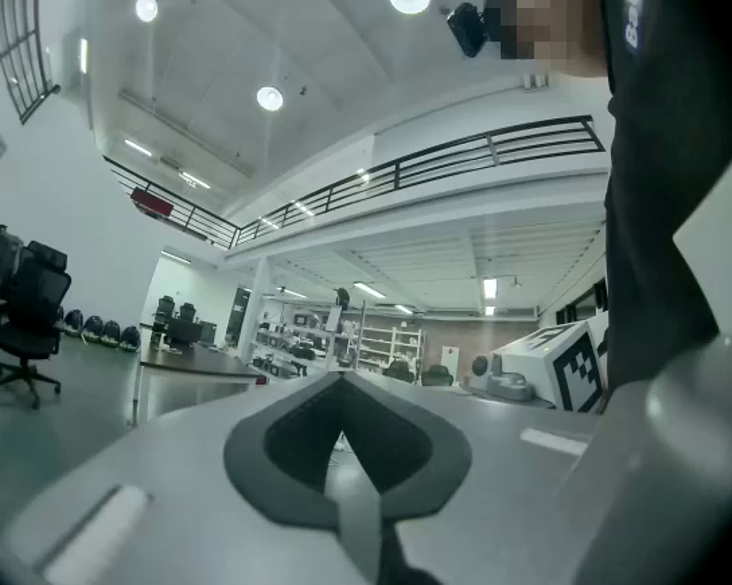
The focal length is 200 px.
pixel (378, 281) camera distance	4.45 meters
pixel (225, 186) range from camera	4.84 meters
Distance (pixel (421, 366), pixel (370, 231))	5.02 meters
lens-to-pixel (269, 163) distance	4.54 meters
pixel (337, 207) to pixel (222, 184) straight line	4.52 meters
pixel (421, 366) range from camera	6.06 meters
